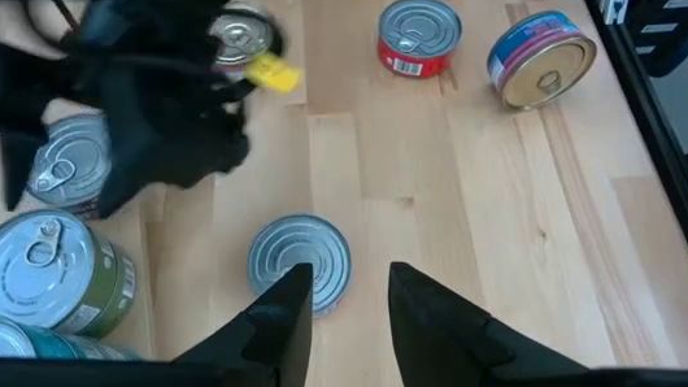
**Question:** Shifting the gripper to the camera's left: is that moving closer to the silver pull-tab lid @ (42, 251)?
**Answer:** yes

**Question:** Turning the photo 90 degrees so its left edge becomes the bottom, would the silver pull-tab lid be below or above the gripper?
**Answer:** below

